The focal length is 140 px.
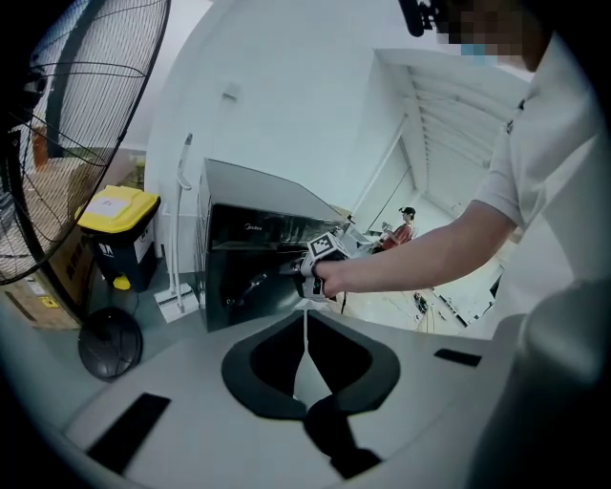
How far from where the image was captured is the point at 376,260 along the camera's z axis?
0.851ft

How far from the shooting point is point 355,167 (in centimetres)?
157.9

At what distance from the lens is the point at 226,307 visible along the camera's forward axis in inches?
20.15

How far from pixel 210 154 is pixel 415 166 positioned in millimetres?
4212

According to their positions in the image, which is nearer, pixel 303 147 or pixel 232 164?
pixel 232 164

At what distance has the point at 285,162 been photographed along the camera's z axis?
3.439ft

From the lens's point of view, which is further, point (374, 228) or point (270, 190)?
point (374, 228)

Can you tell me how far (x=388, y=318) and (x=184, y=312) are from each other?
8.165ft

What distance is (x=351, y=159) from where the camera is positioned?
4.788 feet

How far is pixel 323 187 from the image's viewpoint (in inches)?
58.27

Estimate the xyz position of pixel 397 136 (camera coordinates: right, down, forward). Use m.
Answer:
(1.365, -1.569, 1.615)

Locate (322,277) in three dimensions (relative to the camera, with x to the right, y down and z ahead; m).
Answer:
(0.039, 0.080, 0.320)

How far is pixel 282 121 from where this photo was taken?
81.3cm

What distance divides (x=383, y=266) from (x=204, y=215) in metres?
0.431

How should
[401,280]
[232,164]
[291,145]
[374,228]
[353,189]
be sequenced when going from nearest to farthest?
[401,280], [232,164], [291,145], [353,189], [374,228]

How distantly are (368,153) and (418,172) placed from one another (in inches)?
110.88

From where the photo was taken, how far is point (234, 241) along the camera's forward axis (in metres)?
0.347

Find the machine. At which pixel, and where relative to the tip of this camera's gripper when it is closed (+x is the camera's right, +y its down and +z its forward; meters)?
(249, 258), offset (-0.173, -0.005, 0.304)
